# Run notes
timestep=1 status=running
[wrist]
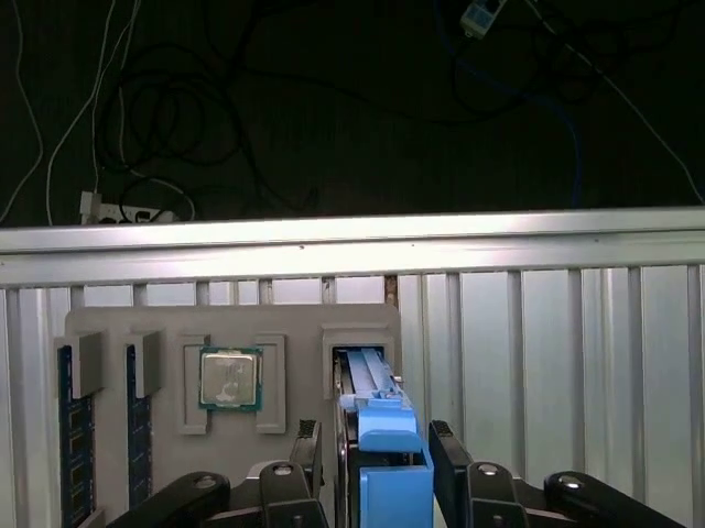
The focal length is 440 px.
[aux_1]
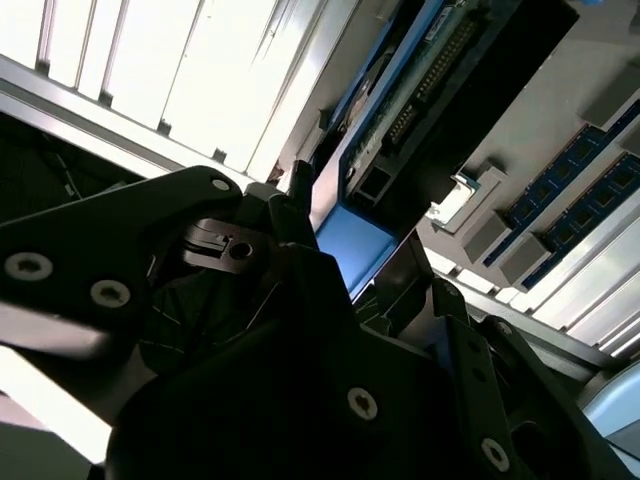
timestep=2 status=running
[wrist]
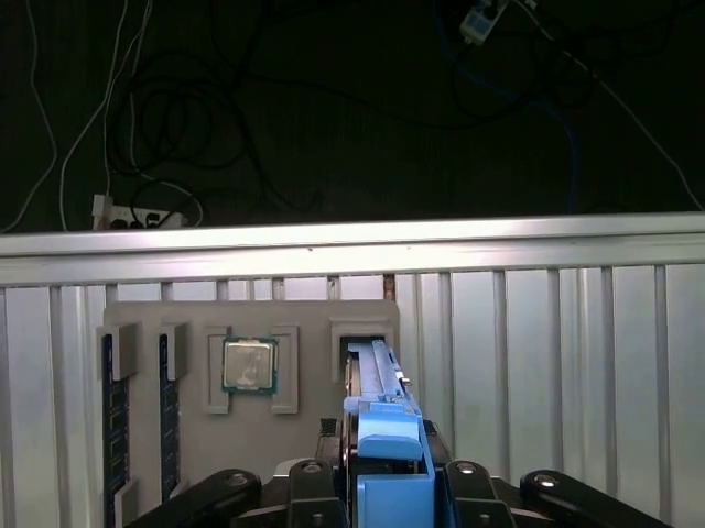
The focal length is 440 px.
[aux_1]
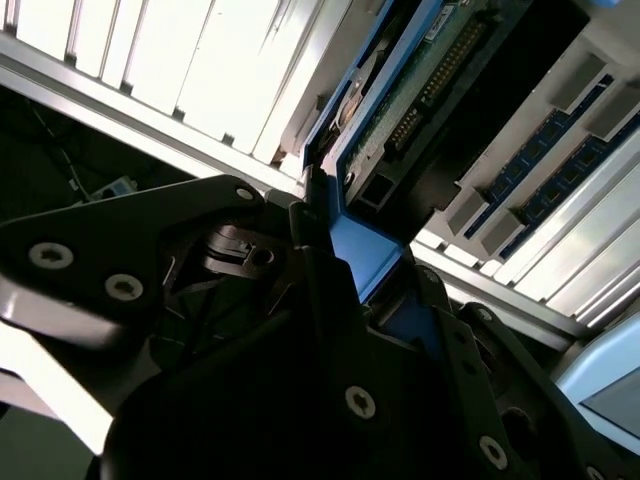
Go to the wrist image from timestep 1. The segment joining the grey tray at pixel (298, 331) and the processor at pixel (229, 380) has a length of 49 mm.
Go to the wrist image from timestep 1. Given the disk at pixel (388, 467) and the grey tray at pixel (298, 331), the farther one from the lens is the grey tray.
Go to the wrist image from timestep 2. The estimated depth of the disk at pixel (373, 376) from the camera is 195 mm.
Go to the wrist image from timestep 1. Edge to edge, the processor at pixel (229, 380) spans 36 mm.
